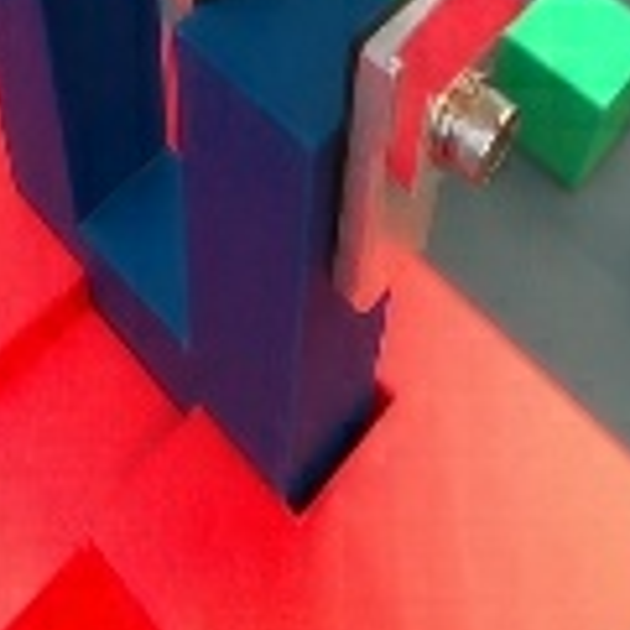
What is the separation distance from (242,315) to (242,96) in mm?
40

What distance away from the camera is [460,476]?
185 mm

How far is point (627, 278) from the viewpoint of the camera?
29.1 cm

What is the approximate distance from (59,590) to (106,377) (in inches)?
1.62

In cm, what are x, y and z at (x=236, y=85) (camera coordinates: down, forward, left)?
(-2.7, 12.7, 1.2)

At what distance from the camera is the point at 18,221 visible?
8.11 inches

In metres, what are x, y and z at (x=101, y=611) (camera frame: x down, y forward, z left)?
(0.054, 0.193, 0.052)

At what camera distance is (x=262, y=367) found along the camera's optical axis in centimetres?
16.1

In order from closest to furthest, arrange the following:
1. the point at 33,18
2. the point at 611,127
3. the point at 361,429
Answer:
the point at 33,18, the point at 361,429, the point at 611,127

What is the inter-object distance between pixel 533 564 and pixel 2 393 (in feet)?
0.42

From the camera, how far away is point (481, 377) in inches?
7.79

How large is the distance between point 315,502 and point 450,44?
89 mm

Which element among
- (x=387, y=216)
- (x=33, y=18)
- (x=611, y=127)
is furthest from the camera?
(x=611, y=127)

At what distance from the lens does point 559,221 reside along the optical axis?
301mm

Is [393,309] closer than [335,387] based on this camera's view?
No

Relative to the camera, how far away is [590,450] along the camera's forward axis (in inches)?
7.54

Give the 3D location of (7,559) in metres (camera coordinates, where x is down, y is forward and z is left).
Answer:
(0.040, 0.173, 0.067)

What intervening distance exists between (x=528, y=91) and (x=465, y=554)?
0.17 metres

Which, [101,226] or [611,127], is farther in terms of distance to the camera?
[611,127]

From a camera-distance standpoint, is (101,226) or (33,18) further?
(101,226)

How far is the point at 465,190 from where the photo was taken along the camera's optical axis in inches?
11.98

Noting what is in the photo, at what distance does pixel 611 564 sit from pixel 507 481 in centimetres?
2.5

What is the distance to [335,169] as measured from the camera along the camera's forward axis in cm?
12.8
